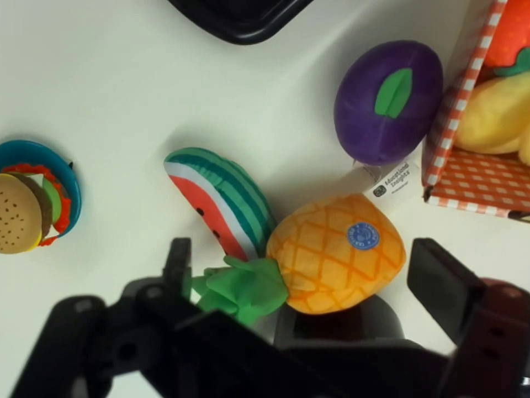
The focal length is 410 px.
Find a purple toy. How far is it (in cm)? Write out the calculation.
Pixel: (388, 97)
Opposite edges: (363, 162), (410, 41)
Apparent size = sqrt((410 - 363)**2 + (162 - 41)**2) = 130 px
True size ~ 8.4 cm
Distance = focal length * true size / apparent size = 410 * 8.4 / 130 = 26.5 cm
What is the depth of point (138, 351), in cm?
11.6
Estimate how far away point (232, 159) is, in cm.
34.6
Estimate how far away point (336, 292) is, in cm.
27.7
